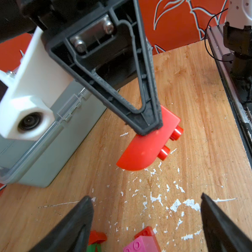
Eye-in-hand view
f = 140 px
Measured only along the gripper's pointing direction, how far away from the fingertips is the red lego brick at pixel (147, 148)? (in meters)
approx. 0.016 m
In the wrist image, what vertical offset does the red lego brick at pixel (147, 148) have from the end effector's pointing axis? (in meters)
0.029 m up
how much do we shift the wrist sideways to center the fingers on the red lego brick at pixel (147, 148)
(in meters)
0.002 m to the right
